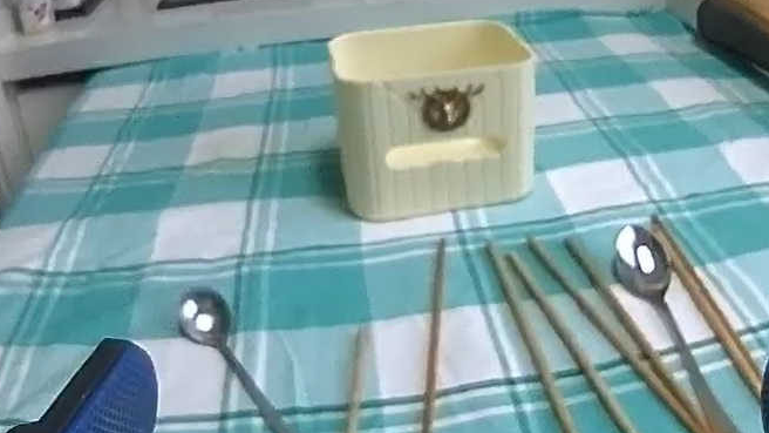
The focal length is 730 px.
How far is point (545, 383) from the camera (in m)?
0.41
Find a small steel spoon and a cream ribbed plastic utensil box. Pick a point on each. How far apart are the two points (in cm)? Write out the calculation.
Small steel spoon: at (203, 310), depth ≈ 45.4 cm
Cream ribbed plastic utensil box: at (431, 103), depth ≈ 54.5 cm
Gap across the image ≈ 20.6 cm
Depth gap = 54.5 − 45.4 = 9.1 cm
Total distance = √(gap across the image² + depth gap²) = √(20.6² + 9.1²) = 22.5 cm
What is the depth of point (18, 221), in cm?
58.2
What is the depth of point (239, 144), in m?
0.72
